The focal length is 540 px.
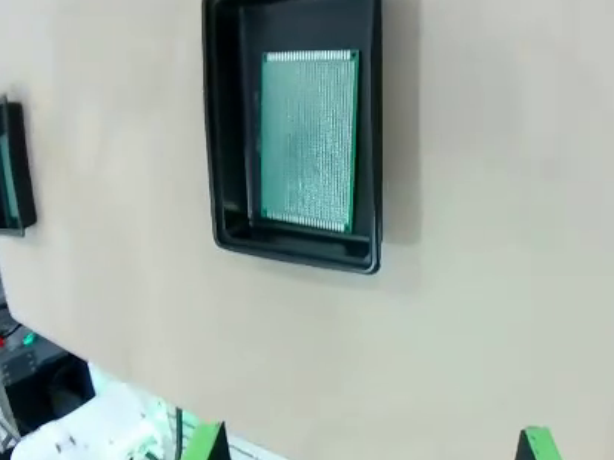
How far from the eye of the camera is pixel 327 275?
379 mm

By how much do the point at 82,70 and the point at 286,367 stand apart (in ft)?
1.22

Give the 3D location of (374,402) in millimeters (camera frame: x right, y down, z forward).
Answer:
(49, 129, 379)

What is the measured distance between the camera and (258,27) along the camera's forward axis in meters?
0.36

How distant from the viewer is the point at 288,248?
0.36 m

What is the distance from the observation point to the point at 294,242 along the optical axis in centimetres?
36.5

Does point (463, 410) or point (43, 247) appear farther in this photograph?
point (43, 247)

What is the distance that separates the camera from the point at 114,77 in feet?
1.58

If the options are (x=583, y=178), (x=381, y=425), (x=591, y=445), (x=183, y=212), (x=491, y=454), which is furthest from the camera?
(x=183, y=212)

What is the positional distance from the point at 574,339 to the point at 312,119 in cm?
21.9

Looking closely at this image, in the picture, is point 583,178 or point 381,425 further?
point 381,425

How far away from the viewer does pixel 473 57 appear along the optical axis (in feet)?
0.92

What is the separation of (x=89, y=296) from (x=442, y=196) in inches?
18.38

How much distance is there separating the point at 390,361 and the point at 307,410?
0.340 ft

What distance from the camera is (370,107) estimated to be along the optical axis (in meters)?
0.30

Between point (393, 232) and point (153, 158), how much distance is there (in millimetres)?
246

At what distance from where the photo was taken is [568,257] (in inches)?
10.65

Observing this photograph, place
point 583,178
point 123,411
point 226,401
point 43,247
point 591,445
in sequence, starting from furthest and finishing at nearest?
point 123,411, point 43,247, point 226,401, point 591,445, point 583,178

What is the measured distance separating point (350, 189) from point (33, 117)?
475mm

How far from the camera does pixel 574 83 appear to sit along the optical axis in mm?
249

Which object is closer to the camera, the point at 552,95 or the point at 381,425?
the point at 552,95

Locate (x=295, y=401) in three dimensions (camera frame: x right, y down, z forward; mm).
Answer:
(-11, 143, 429)

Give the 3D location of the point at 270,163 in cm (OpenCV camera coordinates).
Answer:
(-2.7, -4.8, 38.5)
